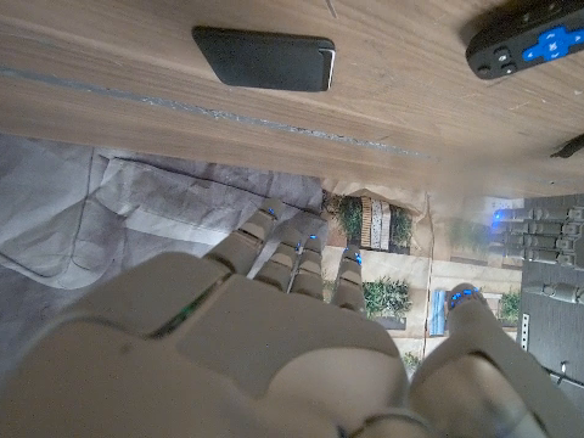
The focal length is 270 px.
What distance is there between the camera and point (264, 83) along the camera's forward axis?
23.6cm

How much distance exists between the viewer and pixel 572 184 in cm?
52.0

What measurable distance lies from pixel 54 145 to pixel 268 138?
1.210 feet

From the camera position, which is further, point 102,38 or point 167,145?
point 167,145

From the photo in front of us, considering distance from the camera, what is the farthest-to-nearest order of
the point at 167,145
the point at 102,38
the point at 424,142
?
1. the point at 167,145
2. the point at 424,142
3. the point at 102,38

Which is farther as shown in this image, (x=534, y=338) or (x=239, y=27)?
(x=534, y=338)

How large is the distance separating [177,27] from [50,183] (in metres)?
0.45

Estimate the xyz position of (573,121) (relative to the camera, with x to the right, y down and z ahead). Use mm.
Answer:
(302, -98, 254)

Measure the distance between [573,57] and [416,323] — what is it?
659 mm

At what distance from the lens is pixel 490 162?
16.72 inches

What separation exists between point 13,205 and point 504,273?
123.6cm

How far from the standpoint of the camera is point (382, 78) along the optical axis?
221 millimetres

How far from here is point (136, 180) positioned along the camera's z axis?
0.54 metres

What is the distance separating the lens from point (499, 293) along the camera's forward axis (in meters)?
0.84

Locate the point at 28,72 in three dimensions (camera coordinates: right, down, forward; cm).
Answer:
(-22.5, -11.7, 28.0)

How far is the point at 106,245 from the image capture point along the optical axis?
20.45 inches

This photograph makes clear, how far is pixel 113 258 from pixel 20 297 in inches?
5.29

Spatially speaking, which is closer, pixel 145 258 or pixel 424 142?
pixel 424 142

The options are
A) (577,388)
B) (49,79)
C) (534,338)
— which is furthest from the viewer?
(534,338)

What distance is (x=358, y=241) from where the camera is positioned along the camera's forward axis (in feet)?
2.15

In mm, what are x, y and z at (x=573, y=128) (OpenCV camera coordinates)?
(319, -96, 268)

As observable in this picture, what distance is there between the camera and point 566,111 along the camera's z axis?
23.6cm

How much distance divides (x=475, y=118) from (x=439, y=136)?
6.0 centimetres
